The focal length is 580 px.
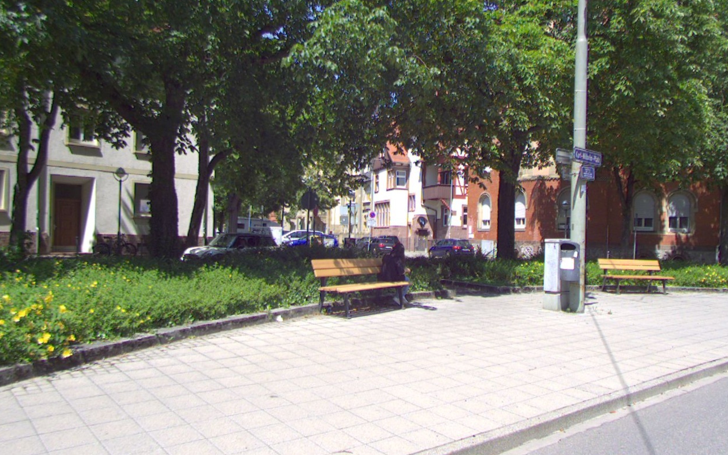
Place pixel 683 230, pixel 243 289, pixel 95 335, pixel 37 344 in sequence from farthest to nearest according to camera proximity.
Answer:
pixel 683 230 > pixel 243 289 > pixel 95 335 > pixel 37 344

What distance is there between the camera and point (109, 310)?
6112mm

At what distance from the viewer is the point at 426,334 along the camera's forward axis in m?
7.57

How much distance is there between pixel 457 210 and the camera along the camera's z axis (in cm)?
5534

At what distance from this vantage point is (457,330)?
8.07m

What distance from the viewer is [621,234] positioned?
3603 cm

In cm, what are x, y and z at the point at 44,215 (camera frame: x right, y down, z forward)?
(-1376, -46, 2466)

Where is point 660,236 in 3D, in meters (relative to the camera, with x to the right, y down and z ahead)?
(18.26, 0.55, 35.73)

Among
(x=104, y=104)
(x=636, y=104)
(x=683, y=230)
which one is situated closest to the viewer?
(x=104, y=104)

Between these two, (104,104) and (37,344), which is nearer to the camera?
(37,344)

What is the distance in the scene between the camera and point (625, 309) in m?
11.3

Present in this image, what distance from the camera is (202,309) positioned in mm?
7240

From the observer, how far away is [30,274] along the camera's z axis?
7.51m

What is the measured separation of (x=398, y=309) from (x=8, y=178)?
68.8ft

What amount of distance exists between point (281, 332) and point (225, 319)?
30.2 inches

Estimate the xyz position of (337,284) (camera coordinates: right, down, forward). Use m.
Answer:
(-0.42, 0.86, 8.92)

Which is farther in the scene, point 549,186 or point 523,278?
point 549,186

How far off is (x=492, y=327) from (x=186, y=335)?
4.32 metres

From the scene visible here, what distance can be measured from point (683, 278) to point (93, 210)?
23.7 meters

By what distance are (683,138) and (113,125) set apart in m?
14.4

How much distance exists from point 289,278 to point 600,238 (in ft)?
102

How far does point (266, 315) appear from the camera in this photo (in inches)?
314

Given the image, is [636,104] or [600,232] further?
[600,232]
